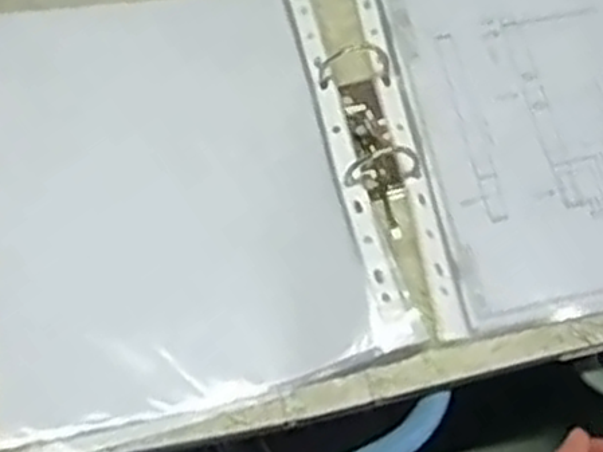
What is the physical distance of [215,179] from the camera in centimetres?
61.1

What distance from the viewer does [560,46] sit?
0.641 m

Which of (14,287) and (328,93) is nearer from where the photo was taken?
(14,287)

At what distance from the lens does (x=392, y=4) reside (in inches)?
26.23

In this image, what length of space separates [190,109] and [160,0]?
0.098m

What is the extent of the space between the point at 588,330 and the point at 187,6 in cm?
34.9

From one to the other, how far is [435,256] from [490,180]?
6.4cm

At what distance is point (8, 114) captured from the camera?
62.8 cm

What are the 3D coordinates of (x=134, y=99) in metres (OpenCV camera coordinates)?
(-0.109, -0.084, 0.636)

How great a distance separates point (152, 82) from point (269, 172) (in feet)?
0.350

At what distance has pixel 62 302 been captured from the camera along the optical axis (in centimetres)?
57.1

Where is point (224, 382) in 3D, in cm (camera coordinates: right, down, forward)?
(-4.1, 8.6, 55.6)

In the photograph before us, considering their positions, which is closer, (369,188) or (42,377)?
(42,377)

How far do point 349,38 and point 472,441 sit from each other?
0.292 meters

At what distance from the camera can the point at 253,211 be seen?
596mm

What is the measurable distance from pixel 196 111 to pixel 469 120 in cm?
18.0

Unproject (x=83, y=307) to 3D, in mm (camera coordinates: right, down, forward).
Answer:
(-123, 45, 571)

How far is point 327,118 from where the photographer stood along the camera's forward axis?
2.036 ft

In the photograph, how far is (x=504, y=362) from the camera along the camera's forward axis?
551mm

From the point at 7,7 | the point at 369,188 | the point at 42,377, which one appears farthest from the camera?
the point at 7,7

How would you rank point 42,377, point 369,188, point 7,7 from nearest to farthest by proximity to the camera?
point 42,377, point 369,188, point 7,7

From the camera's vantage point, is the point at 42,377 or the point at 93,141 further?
the point at 93,141

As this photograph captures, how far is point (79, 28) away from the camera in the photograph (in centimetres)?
66.1
